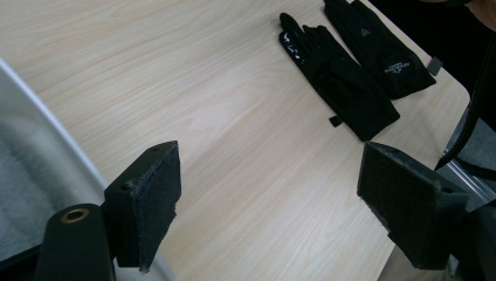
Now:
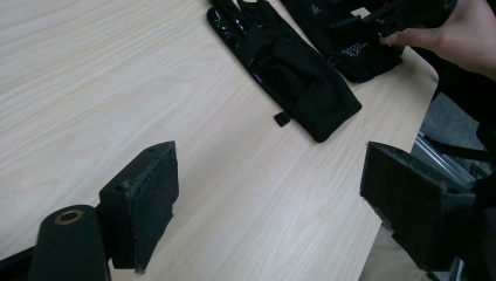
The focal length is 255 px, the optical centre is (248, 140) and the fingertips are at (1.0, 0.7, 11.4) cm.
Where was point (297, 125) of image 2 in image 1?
[347, 126]
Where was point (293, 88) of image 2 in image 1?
[344, 97]
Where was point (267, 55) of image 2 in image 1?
[325, 70]
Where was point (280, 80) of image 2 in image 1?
[335, 90]
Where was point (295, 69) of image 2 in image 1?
[346, 83]
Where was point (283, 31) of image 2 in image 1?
[337, 51]
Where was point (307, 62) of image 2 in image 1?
[355, 77]
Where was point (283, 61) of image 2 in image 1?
[337, 76]
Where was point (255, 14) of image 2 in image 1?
[316, 37]
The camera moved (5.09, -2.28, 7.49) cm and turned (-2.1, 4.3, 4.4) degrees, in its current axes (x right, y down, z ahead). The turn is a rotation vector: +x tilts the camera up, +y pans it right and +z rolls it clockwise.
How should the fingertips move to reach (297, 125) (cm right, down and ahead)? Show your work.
Match in image 1: (347, 126)
Lens distortion: small
Corrected for the turn = (347, 126) rotated by (2.1, -4.3, -4.4) degrees = (324, 110)
Disparity in x = 324 - 297 = 27 px
Pixels from centre = 324 - 248 = 76 px
Depth = (focal length × move right - pixels from centre × move ahead) / disparity = (255 × 5.09 - 76 × 7.49) / 27 = (1297.95 - 569.24) / 27 = 728.71 / 27 = 27.0 cm
Right of the camera = (x - centre x) × depth / focal length = (297 - 248) × 27.0 / 255 = 5.2 cm
Down from the camera = (y - centre y) × depth / focal length = (125 - 140) × 27.0 / 255 = -1.6 cm
Offset = (right, down, depth) - fingertips = (5.2, -1.6, 27.0) - (1.0, 0.7, 11.4) = (4.2, -2.3, 15.6) cm
If I closed now, would that point be between the fingertips? no
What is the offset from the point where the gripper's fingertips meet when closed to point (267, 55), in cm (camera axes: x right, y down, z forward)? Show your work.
Match in image 1: (325, 70)
Lens distortion: small
Corrected for the turn = (325, 70) rotated by (2.1, -4.3, -4.4) degrees = (299, 56)
Disparity in x = 299 - 267 = 32 px
Pixels from centre = 299 - 248 = 51 px
Depth = (focal length × move right - pixels from centre × move ahead) / disparity = (255 × 5.09 - 51 × 7.49) / 32 = (1297.95 - 381.99) / 32 = 915.96 / 32 = 28.6 cm
Right of the camera = (x - centre x) × depth / focal length = (267 - 248) × 28.6 / 255 = 2.1 cm
Down from the camera = (y - centre y) × depth / focal length = (55 - 140) × 28.6 / 255 = -9.5 cm
Offset = (right, down, depth) - fingertips = (2.1, -9.5, 28.6) - (1.0, 0.7, 11.4) = (1.1, -10.2, 17.2) cm
If I closed now, would that point be between the fingertips? no
